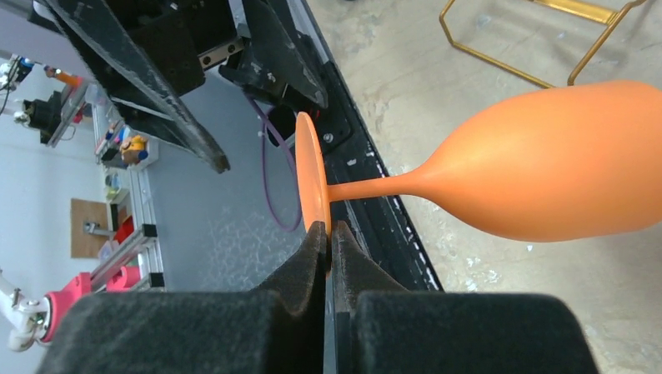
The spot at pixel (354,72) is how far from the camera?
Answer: 50.6 centimeters
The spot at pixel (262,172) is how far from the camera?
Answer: 57.7 centimeters
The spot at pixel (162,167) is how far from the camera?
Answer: 77.4 centimeters
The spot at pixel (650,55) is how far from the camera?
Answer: 30.9 centimeters
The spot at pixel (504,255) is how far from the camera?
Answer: 35.5 centimeters
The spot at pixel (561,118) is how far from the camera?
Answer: 15.3 centimeters
